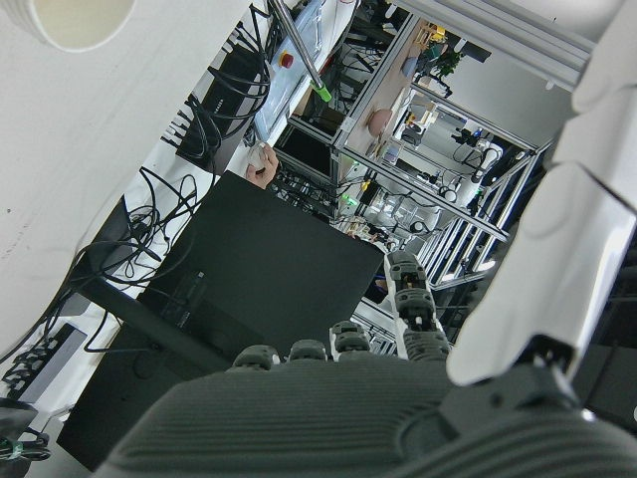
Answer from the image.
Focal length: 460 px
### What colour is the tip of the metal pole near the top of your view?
Bright green

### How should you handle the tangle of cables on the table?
Move around them slowly and avoid snagging or pulling them, so nothing gets unplugged.

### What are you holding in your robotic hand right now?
Nothing that can be seen

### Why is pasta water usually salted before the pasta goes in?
To season the pasta as it cooks

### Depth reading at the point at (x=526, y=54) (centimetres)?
60.9 centimeters

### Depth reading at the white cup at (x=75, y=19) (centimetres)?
26.3 centimeters

